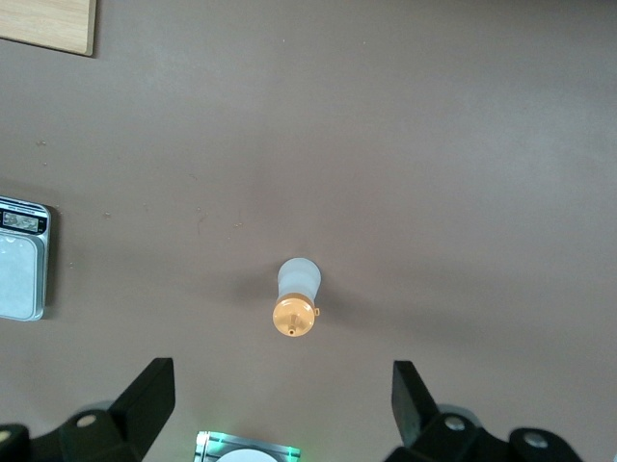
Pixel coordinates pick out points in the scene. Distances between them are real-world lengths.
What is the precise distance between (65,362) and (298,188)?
1.739ft

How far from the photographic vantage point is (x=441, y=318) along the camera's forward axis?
63.7 cm

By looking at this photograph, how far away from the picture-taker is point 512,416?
2.219 feet

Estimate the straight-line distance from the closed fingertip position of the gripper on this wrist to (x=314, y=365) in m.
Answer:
0.528

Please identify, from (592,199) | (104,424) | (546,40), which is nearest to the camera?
(104,424)

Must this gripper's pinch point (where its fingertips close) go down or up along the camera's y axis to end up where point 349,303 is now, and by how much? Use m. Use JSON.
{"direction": "down", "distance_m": 0.061}

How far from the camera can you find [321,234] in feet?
2.001

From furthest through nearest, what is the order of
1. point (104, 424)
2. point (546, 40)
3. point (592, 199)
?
point (592, 199) → point (546, 40) → point (104, 424)

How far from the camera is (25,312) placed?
0.610 m

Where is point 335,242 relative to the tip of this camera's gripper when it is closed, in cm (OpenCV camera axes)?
(5.0, -4.4, 44.9)

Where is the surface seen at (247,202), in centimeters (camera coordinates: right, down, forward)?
(-10.2, -4.8, 60.1)

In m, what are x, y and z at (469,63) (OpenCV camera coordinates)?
(0.236, -0.252, 0.550)

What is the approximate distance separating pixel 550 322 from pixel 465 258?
195 mm

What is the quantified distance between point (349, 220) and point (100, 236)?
41.3cm

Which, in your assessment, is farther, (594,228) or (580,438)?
(580,438)

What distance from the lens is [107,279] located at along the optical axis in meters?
0.634

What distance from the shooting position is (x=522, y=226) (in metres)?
0.600

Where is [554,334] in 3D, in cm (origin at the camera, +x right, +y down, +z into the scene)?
(42.2, 17.7, 64.0)

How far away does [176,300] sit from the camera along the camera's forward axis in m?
0.640

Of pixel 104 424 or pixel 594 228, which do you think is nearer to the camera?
pixel 104 424

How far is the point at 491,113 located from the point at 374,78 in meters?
0.186

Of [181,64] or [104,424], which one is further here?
[181,64]

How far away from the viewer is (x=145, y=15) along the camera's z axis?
544 millimetres

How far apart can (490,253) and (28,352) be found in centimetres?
82.7

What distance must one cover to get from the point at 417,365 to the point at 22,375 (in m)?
0.718

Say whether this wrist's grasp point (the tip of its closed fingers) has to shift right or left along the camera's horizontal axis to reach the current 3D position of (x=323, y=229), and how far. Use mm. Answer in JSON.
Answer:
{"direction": "right", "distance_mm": 31}

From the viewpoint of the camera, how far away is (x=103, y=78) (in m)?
0.564
